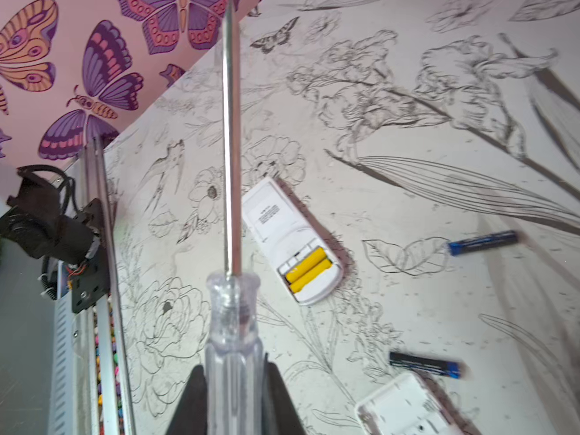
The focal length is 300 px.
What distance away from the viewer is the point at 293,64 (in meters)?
0.456

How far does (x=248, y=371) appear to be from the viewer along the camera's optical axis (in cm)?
8.3

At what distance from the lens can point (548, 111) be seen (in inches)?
11.60

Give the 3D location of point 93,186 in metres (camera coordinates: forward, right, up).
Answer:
(0.539, -0.394, 0.059)

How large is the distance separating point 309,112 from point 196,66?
0.322 meters

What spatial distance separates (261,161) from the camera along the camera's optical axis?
39.5 centimetres

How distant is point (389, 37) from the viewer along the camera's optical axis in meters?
0.403

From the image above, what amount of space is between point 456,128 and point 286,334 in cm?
24.1

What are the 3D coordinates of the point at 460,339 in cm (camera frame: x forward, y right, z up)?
(24.4, 11.7, -8.1)

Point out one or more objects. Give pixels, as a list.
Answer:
- clear-handled steel screwdriver (232, 330)

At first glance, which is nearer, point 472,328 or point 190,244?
point 472,328

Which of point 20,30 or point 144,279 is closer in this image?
point 144,279

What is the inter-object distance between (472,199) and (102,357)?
0.436 metres

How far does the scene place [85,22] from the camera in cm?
49.9

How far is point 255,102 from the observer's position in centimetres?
45.3

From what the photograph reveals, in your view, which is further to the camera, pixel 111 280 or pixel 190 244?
pixel 111 280

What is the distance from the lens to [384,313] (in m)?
0.268

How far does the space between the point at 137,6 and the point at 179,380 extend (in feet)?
2.027
